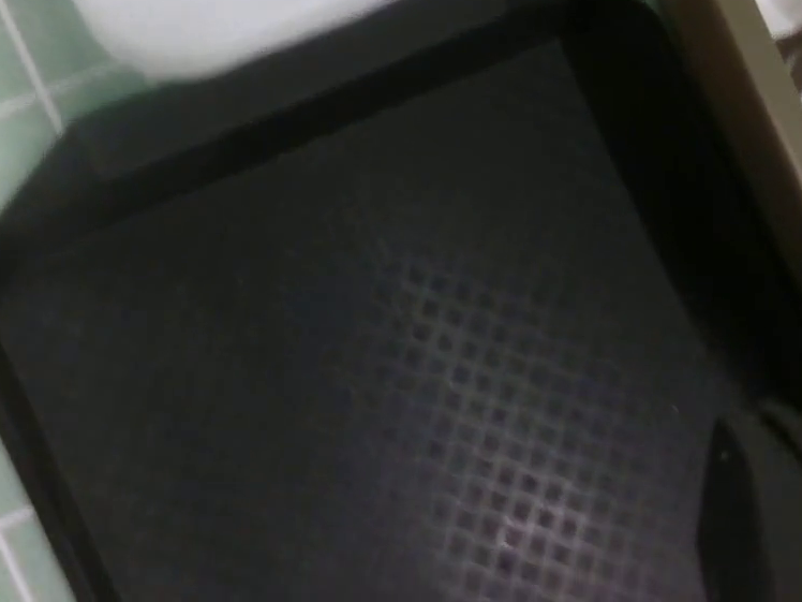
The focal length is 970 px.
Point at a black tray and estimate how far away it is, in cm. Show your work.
Position in the image: (358, 372)
Edge pixels: (30, 494), (757, 221)
Size in pixels = √((757 − 30)² + (494 − 221)²) = 777 px
Real size ≈ 30.8 cm
Distance = focal length × real size / size in pixels = 970 × 30.8 / 777 = 38.5 cm
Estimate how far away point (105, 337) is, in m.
0.364
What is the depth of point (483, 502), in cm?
38.6
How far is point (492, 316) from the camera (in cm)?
39.6
